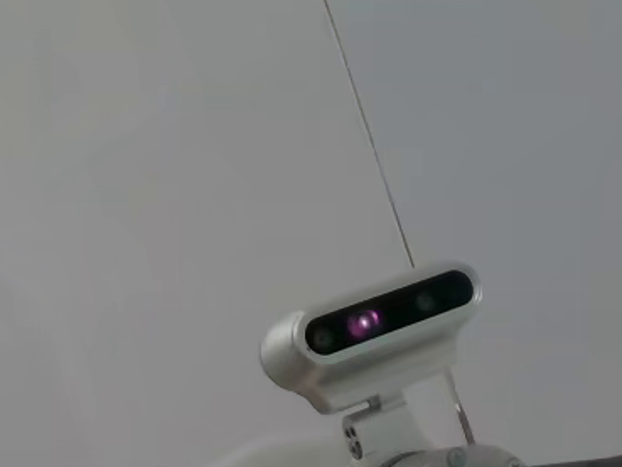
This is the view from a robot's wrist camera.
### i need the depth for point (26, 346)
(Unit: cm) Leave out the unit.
80.4

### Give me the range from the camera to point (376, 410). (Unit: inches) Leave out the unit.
18.6

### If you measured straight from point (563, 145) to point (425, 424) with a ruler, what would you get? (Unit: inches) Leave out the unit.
9.3

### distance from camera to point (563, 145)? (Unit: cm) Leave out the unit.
78.2

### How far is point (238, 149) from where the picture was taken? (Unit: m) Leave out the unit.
0.796

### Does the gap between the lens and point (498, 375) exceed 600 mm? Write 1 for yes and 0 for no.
1

